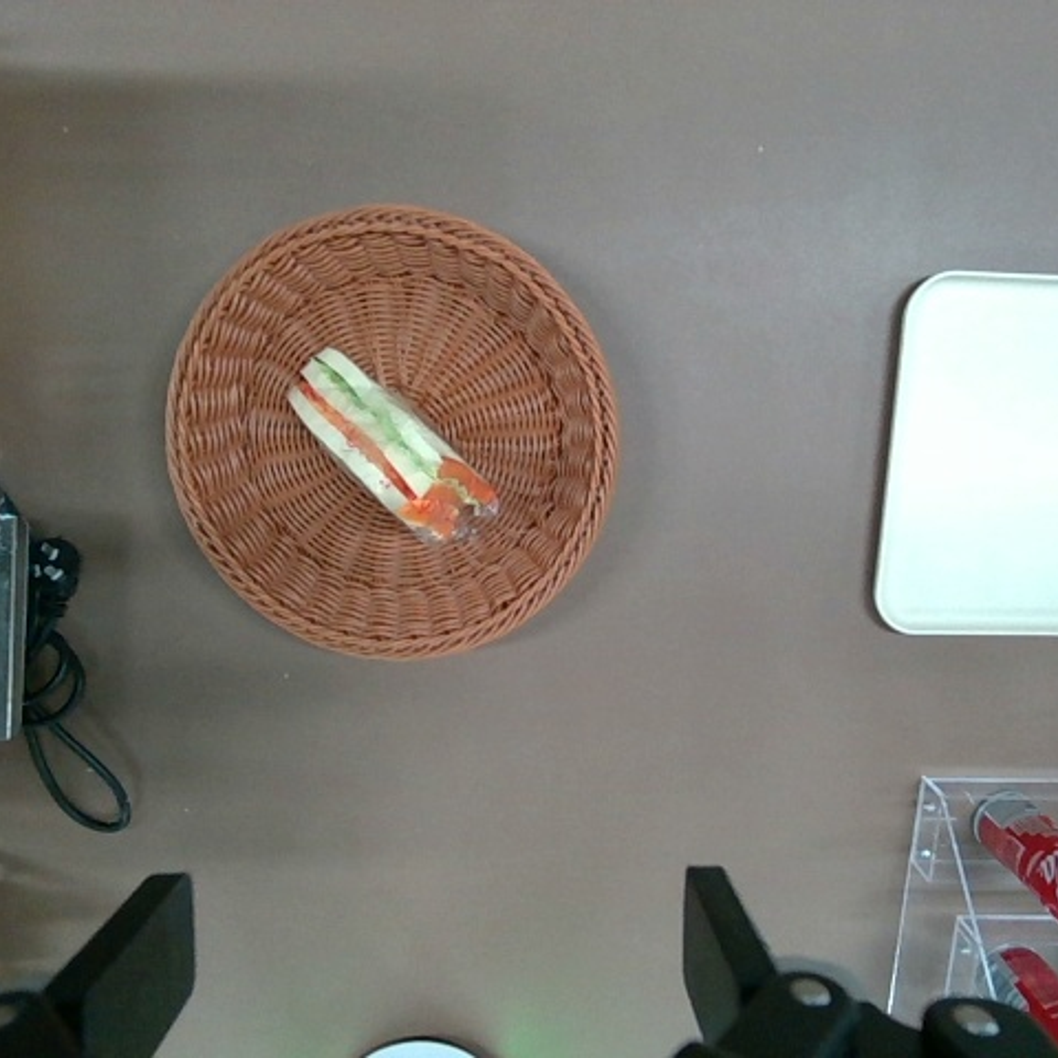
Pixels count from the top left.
**Question:** What gripper opening do I need for the wrapped triangular sandwich at pixel column 393, row 450? Answer in a sentence.
**Answer:** My estimate is 0.051m.

**Question:** Is the cream rectangular tray at pixel column 1039, row 472 nearer the camera than the wrapped triangular sandwich at pixel column 393, row 450, or is it the reverse? Tell me briefly.
**Answer:** The wrapped triangular sandwich, I think.

**Question:** how long is the thing, the wrapped triangular sandwich at pixel column 393, row 450
Answer in a sentence.
**Answer:** It's about 0.159m long.

**Question:** In three-dimensional space, how far apart are the cream rectangular tray at pixel column 1039, row 472 and the round reddish-brown wicker basket at pixel column 272, row 571? Tell me briefly.
**Answer:** Just about 0.563m.

**Question:** Is the width of the round reddish-brown wicker basket at pixel column 272, row 571 above 0.5m? (Y/N)
**Answer:** N.

